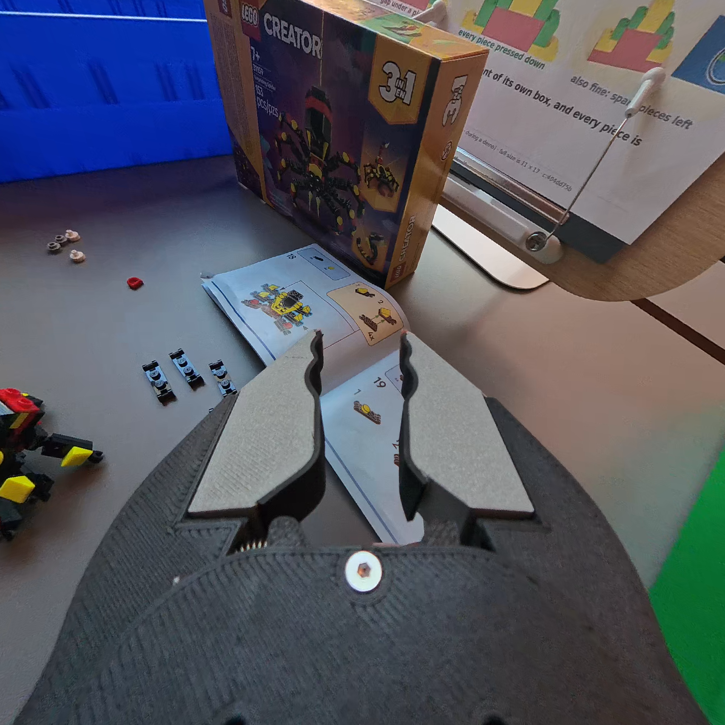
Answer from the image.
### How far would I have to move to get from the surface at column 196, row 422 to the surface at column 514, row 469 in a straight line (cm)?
16.5 centimeters

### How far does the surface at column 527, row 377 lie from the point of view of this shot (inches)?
8.7 inches

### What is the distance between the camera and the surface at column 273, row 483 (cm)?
6.8 centimeters

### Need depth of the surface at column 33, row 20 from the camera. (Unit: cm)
20.2 centimeters

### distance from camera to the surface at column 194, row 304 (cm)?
21.8 centimeters

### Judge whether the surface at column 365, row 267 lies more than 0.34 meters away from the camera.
No

